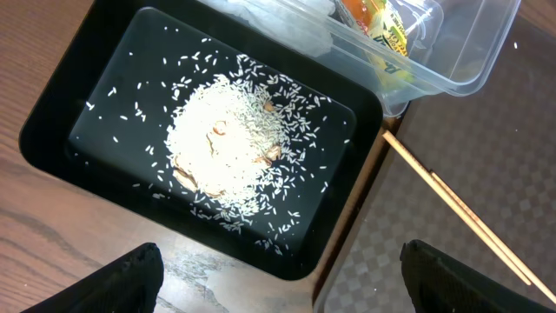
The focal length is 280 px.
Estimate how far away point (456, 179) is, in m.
0.306
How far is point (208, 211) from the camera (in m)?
0.277
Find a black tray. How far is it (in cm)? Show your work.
Position in the image: (91, 161)
Edge pixels: (62, 59), (349, 192)
Apparent size = sqrt((349 - 62)^2 + (192 - 59)^2) = 316 px
Real size: about 27.4 cm
Depth = focal length * real size / apparent size = 280 * 27.4 / 316 = 24.3 cm
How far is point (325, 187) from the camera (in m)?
0.291
